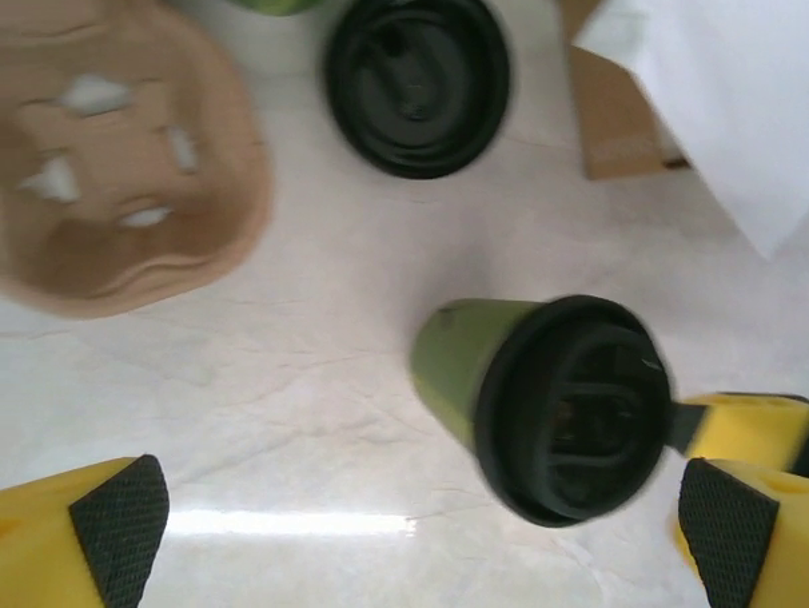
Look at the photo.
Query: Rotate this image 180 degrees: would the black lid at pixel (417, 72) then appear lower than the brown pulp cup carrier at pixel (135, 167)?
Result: Yes.
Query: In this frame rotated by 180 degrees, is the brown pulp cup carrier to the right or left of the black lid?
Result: Right.
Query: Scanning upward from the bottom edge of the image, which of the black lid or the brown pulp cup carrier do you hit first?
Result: The brown pulp cup carrier.
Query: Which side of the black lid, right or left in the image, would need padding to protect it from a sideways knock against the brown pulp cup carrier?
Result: Left.
